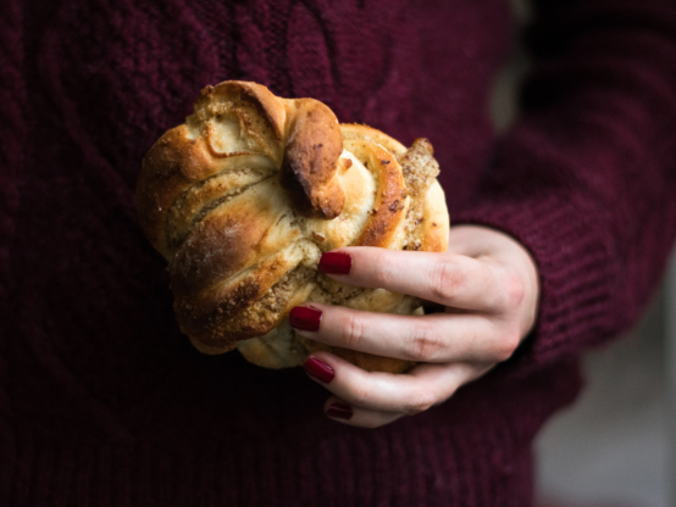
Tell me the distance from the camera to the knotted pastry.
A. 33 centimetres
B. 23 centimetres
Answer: A
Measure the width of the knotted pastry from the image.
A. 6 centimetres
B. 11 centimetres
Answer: B
